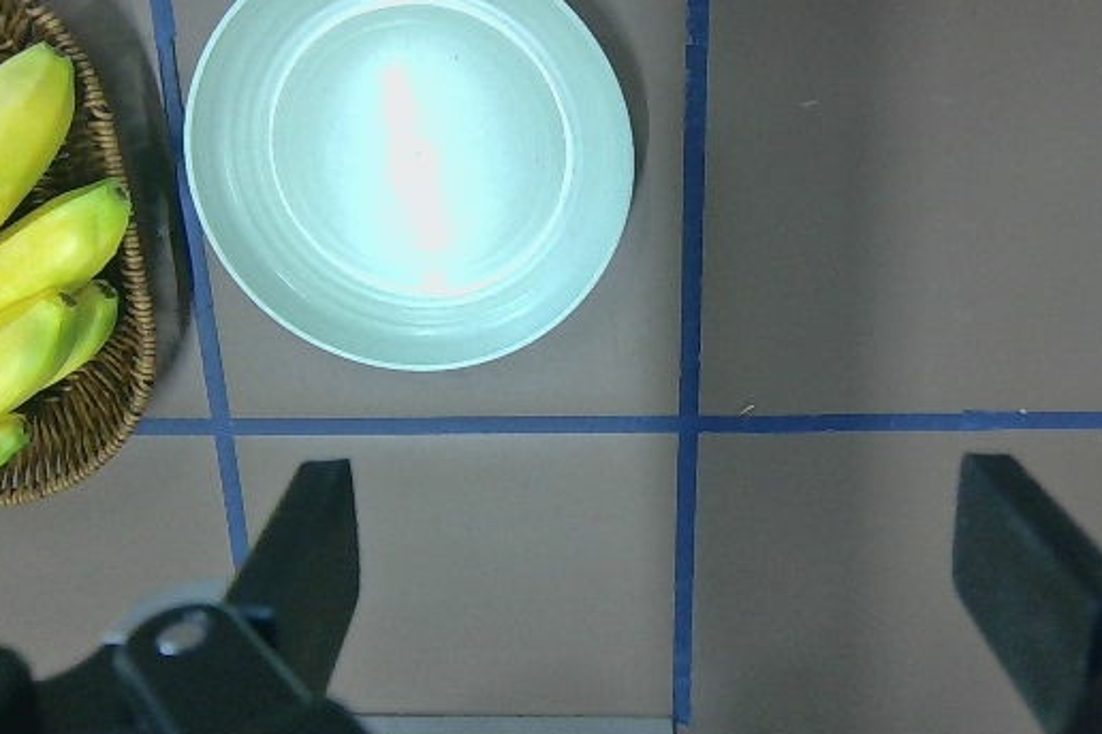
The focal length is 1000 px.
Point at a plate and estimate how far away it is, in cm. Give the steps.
Pixel: (411, 135)
Endpoints: (205, 49), (612, 252)
Span in pixels = √((612 - 205)² + (252 - 49)²) = 455 px
Actual span ≈ 19.5 cm
Distance from the camera = focal length · actual span / span in pixels = 1000 · 19.5 / 455 = 42.9 cm
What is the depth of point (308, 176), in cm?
45.7
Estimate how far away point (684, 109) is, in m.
0.452
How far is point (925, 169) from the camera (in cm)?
45.8
